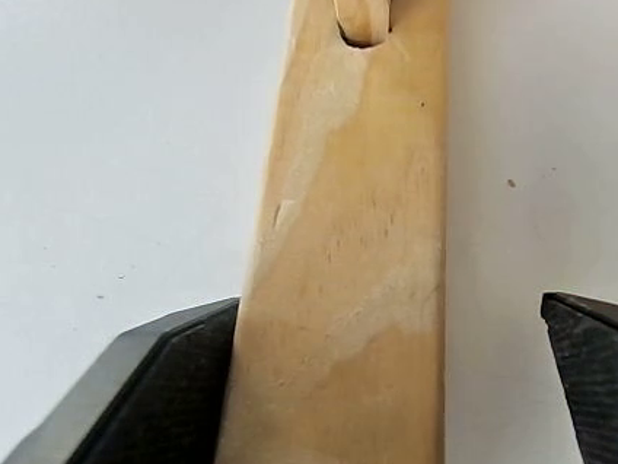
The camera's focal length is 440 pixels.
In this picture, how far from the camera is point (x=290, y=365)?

2.9 in

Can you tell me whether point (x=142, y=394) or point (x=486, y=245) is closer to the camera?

point (x=142, y=394)

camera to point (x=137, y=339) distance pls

2.8 in

